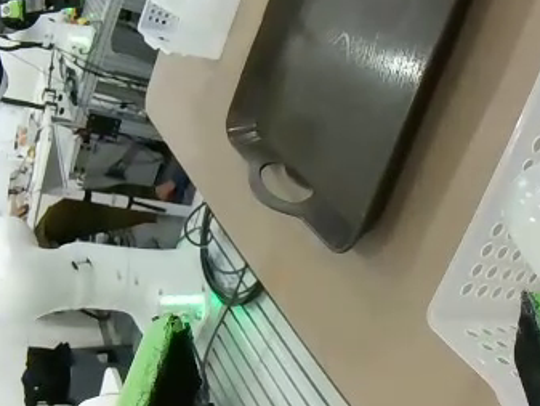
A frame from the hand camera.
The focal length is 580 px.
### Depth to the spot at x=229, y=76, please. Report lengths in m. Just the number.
0.742

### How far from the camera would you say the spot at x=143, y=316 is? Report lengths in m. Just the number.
0.972

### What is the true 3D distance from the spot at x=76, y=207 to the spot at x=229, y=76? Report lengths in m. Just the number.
2.198

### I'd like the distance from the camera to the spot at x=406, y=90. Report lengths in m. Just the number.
0.443

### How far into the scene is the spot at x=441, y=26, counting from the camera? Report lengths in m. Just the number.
0.417

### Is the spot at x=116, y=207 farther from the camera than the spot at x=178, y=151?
Yes.

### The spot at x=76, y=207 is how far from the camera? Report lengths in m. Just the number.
2.740

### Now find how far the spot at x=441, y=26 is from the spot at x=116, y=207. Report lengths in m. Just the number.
2.622

